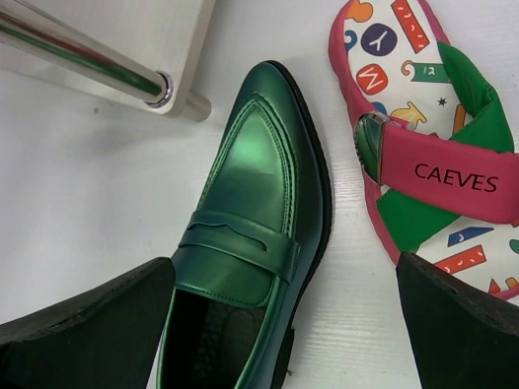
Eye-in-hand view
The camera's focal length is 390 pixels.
### Would shifting the flip-flop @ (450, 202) a little to the right in the picture bring it closer to the glossy dark green loafer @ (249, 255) there?
no

### The arm sets a ruler down so it separates the flip-flop from the glossy dark green loafer. Which side of the ruler is the glossy dark green loafer on in the image, right or left?
left

